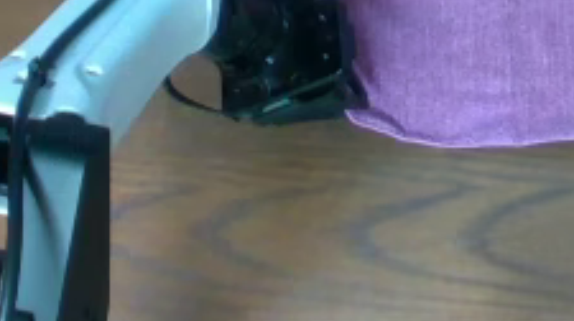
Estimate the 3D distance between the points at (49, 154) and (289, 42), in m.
0.324
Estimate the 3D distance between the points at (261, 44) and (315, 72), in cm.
5.0
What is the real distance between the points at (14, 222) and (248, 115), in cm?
35.5
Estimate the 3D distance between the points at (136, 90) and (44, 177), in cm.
11.0
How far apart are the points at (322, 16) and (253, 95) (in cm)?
7.3
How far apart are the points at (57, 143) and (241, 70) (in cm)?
30.5
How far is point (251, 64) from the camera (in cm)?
76.1
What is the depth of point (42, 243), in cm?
45.7
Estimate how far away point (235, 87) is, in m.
0.818
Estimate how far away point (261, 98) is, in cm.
80.2
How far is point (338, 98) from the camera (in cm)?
80.5
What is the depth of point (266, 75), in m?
0.774
